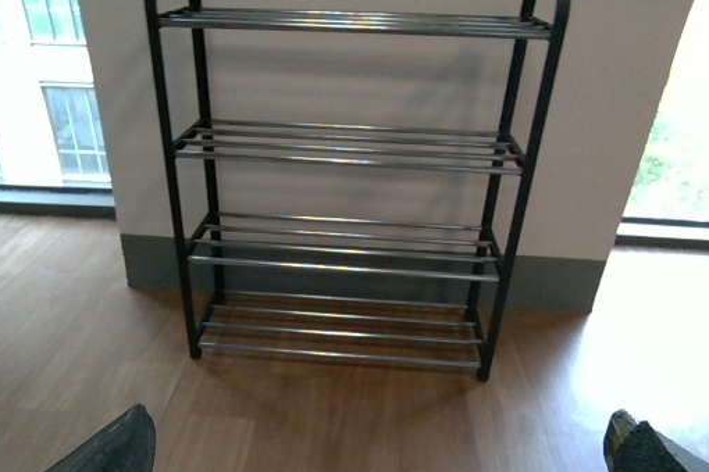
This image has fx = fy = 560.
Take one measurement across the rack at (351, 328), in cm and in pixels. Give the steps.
True size ≈ 48.3 cm
Edge pixels: (166, 173), (533, 173)
Apparent size = 533 - 166 = 367 px
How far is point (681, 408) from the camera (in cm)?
85.4
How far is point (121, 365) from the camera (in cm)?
92.1
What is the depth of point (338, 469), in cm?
74.9
